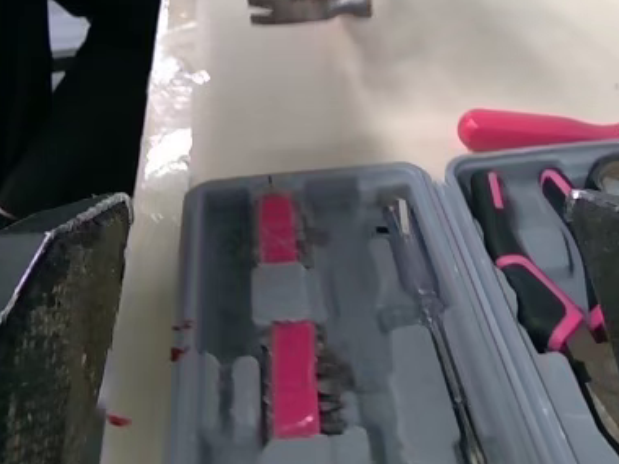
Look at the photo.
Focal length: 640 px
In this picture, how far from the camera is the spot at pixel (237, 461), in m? 0.226 metres from the camera.
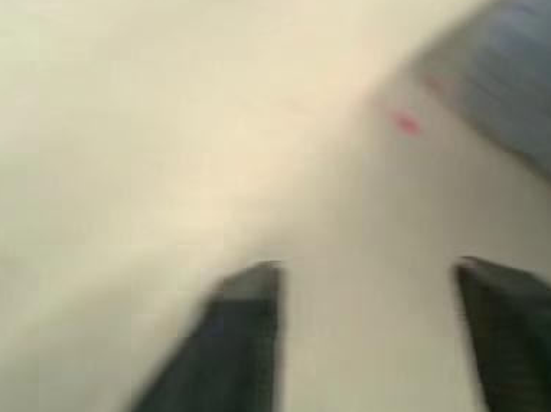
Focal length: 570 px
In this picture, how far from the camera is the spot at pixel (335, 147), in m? 0.203 metres from the camera.
